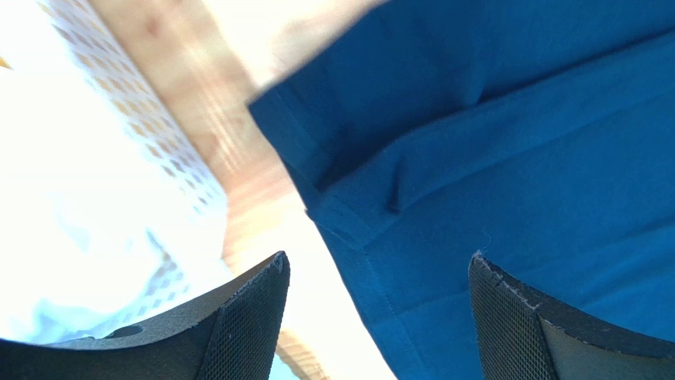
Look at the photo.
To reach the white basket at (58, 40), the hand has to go left.
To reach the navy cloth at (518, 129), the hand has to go right.
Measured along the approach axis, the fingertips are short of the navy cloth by ten centimetres.
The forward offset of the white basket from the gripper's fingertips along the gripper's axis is six centimetres.
